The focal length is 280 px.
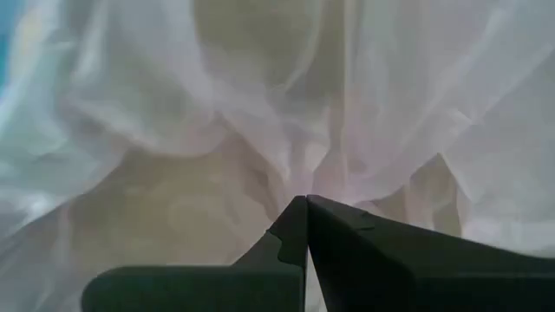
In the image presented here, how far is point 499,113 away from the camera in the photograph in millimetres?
250

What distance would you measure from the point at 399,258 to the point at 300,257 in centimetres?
2.0

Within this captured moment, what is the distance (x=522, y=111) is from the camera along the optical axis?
0.25 m

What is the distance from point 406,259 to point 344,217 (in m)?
0.03

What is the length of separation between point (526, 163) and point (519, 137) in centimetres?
2.8

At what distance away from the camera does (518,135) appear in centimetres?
25.4

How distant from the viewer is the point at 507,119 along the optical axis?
0.25 metres

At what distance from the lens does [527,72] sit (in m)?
0.24

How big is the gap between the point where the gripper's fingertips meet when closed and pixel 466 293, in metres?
0.08

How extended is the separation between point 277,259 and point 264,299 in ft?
0.08

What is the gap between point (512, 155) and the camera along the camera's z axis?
0.26 metres

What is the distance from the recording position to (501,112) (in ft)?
0.82

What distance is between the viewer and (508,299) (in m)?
0.03

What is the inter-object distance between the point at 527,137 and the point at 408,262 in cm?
29.4

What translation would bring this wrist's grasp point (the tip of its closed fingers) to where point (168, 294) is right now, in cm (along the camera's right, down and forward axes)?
(-2.5, 0.0, -7.2)

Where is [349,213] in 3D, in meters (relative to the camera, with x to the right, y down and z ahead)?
(0.021, 0.017, 0.083)

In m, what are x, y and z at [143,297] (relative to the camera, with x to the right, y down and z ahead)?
(-0.018, 0.019, 0.037)

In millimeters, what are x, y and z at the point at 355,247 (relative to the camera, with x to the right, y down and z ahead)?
(18, 21, 65)

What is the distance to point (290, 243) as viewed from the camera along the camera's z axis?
0.222 feet
